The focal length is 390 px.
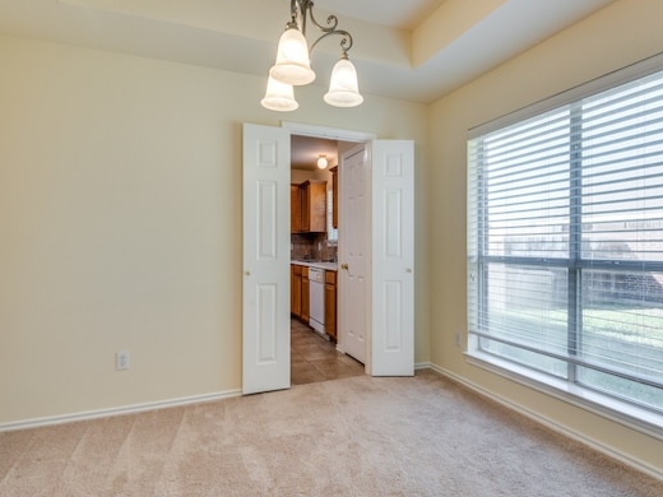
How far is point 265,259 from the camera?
314 centimetres

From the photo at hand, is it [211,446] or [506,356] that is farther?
[506,356]

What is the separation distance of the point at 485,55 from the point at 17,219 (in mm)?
3379

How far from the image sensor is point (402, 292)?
357cm

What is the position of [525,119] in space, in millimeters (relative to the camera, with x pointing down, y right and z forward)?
(-927, 1389, 2707)

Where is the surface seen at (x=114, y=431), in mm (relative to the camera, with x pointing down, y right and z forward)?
(1155, -1377, 2547)

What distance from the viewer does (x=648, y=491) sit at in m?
1.90

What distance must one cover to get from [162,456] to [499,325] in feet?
8.09

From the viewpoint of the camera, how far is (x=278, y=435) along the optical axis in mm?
2472

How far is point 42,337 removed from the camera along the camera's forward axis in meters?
2.63

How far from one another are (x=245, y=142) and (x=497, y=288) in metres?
2.31

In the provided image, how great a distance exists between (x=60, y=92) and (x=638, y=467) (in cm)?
411

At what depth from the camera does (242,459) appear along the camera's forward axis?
2205 mm

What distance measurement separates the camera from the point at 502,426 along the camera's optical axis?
2584 mm

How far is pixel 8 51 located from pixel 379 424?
11.2 feet

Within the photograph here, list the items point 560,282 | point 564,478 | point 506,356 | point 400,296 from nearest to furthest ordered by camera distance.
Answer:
point 564,478
point 560,282
point 506,356
point 400,296

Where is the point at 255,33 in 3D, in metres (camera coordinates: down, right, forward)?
(-1.43, -0.50, 2.52)

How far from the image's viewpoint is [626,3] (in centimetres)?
204

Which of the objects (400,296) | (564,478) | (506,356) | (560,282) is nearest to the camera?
(564,478)

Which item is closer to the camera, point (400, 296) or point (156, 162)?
point (156, 162)

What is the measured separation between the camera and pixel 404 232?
140 inches

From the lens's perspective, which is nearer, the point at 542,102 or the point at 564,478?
the point at 564,478

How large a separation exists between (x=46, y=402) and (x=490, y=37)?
379 cm
